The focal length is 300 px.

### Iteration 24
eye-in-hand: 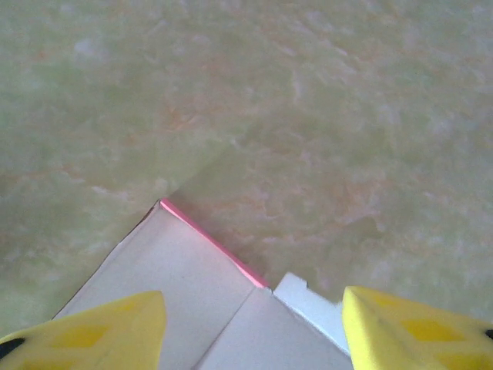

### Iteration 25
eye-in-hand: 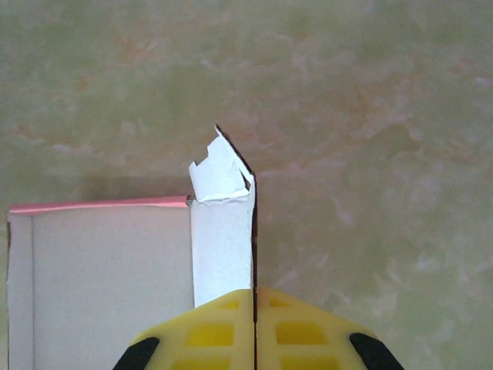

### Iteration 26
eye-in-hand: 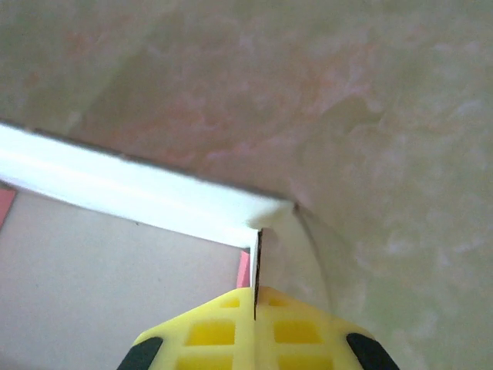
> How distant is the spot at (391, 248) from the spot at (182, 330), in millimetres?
About 196 millimetres
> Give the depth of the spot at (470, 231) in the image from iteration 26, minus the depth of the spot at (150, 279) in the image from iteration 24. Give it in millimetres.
-70 millimetres
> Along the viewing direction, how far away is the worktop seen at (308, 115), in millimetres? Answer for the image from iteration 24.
About 345 millimetres
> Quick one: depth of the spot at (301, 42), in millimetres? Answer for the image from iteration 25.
About 261 millimetres
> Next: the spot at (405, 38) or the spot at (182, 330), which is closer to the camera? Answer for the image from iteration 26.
The spot at (182, 330)
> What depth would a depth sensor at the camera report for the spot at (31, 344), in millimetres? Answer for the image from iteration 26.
About 223 millimetres
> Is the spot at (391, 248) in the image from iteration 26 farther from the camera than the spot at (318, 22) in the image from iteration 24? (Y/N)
N
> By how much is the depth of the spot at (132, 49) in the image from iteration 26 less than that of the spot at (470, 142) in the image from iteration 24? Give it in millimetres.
124 millimetres
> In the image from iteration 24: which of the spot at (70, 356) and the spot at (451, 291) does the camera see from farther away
The spot at (451, 291)
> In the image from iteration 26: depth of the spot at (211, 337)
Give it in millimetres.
About 72 millimetres
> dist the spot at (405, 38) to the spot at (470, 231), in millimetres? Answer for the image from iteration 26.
About 163 millimetres
